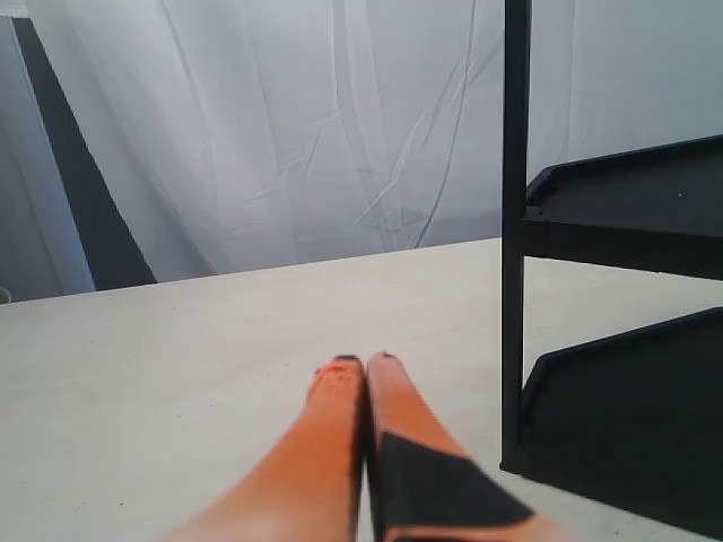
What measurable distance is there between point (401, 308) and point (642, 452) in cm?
27.0

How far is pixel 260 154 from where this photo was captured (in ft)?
2.421

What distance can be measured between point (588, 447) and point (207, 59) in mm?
578

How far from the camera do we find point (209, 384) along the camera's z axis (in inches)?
19.61

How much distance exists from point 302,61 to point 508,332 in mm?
475

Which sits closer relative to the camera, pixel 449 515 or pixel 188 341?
pixel 449 515

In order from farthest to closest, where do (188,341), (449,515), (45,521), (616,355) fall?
1. (188,341)
2. (616,355)
3. (45,521)
4. (449,515)

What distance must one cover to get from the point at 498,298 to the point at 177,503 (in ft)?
1.194

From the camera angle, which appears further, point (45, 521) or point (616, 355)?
point (616, 355)

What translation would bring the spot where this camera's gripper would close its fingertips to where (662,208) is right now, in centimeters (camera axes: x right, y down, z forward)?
(15.9, -5.2, 17.8)

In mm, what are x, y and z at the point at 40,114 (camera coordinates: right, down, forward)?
(-405, -167, 713)

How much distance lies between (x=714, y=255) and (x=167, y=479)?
1.212 feet

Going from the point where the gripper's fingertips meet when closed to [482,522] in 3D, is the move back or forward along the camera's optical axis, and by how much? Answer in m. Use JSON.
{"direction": "back", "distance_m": 0.058}

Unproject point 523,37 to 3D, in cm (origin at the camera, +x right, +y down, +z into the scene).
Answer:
(7.8, -9.9, 26.5)

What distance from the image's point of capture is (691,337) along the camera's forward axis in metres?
0.482

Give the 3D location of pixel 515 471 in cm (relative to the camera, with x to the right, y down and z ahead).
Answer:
(10.6, 15.3, 38.1)

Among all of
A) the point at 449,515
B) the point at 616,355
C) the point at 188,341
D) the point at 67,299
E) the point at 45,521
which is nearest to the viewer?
the point at 449,515

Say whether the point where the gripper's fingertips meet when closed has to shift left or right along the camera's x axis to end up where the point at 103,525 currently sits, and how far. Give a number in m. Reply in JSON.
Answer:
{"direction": "left", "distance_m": 0.171}

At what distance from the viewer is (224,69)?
0.685 meters

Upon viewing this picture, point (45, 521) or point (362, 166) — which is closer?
point (45, 521)

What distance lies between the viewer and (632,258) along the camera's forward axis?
0.275 metres

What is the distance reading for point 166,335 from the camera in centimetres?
58.4

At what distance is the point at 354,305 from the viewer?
1.992 feet

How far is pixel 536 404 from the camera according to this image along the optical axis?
1.378ft

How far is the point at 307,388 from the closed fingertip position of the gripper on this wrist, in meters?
0.374

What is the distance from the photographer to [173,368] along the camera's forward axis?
52.5 cm

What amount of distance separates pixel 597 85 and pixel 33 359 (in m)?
0.739
